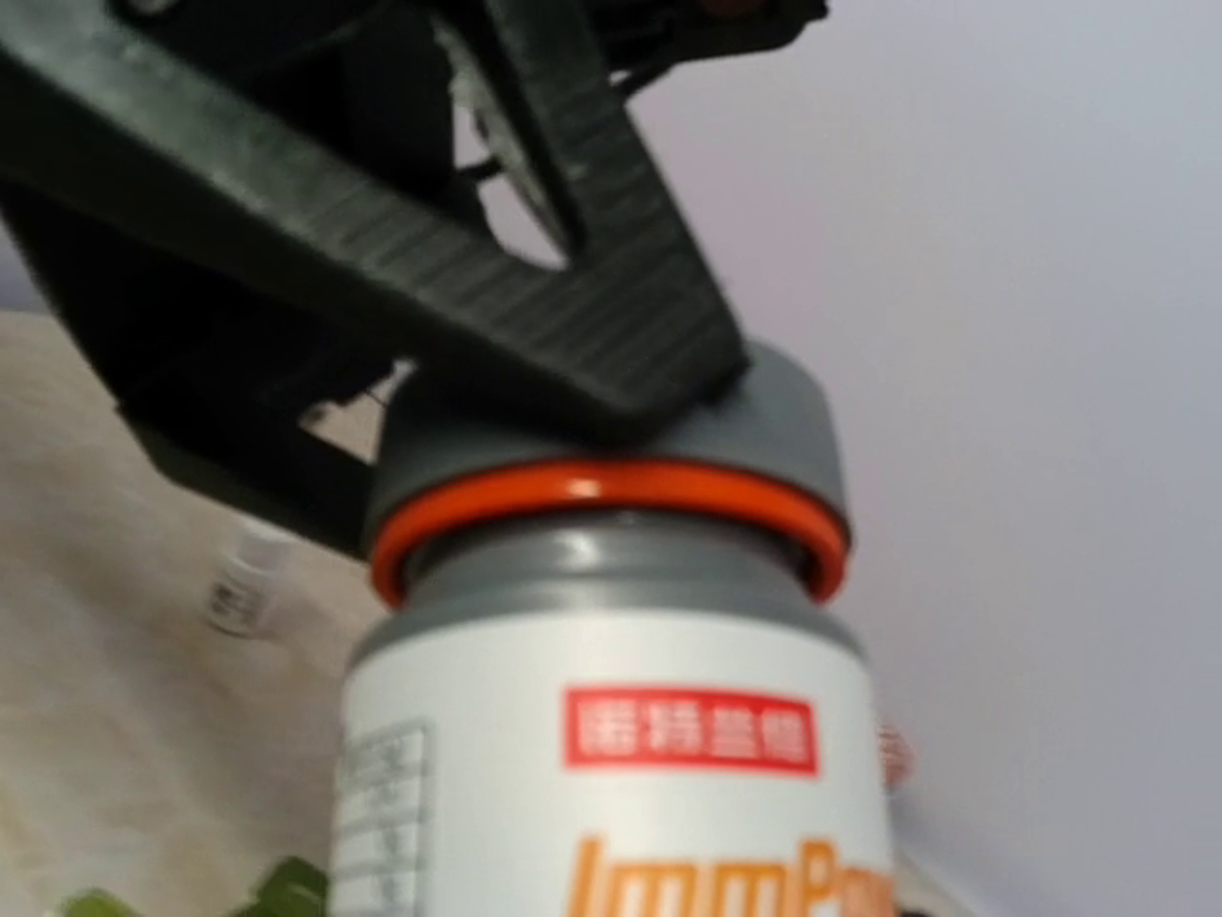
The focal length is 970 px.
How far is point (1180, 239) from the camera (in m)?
0.542
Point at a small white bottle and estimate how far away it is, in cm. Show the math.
Position in the image: (249, 587)
Edge pixels: (218, 568), (283, 591)
Span in pixels = sqrt((283 - 218)^2 + (591 - 568)^2) = 69 px
Actual span: about 3.5 cm
Depth = focal length * actual span / span in pixels = 970 * 3.5 / 69 = 49.2 cm
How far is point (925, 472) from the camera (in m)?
0.632
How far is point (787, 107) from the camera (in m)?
0.694
